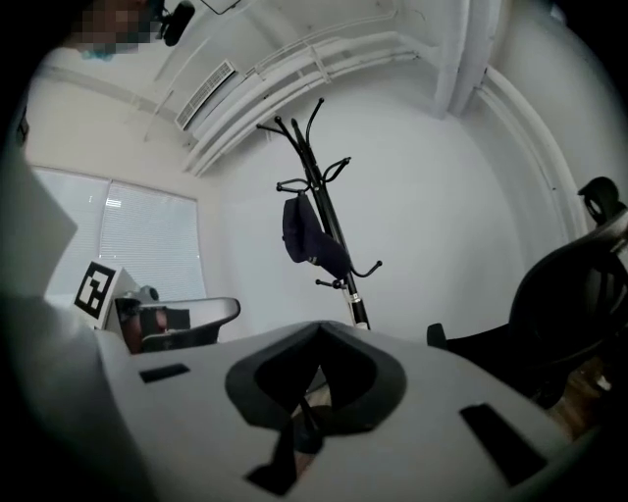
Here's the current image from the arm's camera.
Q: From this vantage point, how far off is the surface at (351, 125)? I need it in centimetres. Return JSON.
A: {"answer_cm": 104.9}
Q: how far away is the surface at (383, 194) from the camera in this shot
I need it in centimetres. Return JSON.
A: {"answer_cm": 96.4}
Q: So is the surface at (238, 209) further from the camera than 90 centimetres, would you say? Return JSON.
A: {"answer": true}
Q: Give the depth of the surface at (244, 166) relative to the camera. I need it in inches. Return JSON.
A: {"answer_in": 63.0}
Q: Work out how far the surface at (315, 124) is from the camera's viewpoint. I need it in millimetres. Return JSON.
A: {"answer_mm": 1192}
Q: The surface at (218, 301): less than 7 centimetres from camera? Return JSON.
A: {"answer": false}
